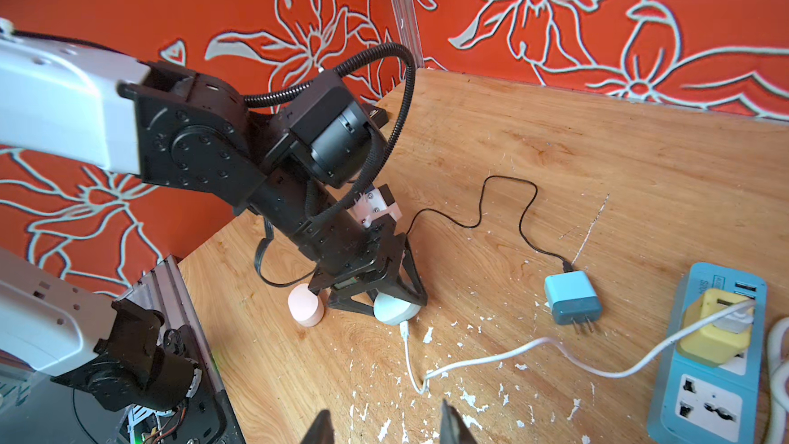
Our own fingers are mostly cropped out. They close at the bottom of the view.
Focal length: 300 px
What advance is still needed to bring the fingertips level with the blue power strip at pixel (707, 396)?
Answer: about 10.1 centimetres
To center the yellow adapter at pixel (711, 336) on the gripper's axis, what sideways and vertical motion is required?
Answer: right by 23.2 centimetres, down by 6.0 centimetres
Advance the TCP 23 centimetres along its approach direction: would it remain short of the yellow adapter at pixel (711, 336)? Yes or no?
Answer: no
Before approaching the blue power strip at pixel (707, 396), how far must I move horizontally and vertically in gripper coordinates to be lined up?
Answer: right by 24.5 centimetres, down by 10.8 centimetres
